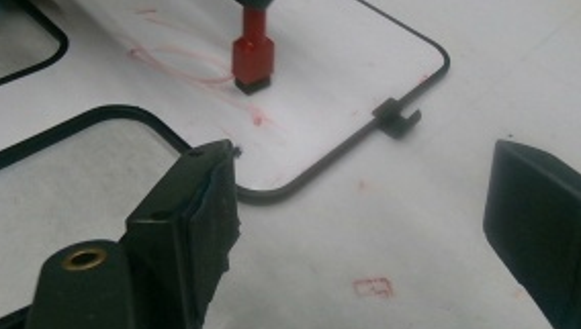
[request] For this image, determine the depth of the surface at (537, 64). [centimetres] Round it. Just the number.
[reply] 27
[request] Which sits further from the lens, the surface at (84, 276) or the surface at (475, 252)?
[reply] surface at (475, 252)
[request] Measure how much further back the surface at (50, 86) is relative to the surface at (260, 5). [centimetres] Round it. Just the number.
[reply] 3
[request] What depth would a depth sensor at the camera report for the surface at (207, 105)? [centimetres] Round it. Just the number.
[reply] 20
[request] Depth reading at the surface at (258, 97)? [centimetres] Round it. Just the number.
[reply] 21
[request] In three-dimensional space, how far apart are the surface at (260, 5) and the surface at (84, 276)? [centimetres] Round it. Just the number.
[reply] 13
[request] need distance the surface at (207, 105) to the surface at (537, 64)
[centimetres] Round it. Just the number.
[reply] 20
